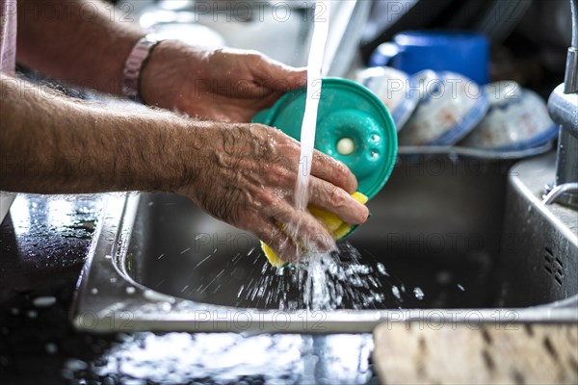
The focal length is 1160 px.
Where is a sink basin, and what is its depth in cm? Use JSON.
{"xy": [373, 273], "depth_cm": 117.7}
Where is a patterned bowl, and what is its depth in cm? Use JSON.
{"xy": [512, 120], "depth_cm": 125.4}
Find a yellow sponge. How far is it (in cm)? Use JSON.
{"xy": [326, 221], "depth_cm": 98.0}
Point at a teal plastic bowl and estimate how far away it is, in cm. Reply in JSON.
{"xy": [347, 126], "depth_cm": 101.5}
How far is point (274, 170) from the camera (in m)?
0.960
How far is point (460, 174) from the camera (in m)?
1.237
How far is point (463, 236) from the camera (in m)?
1.233
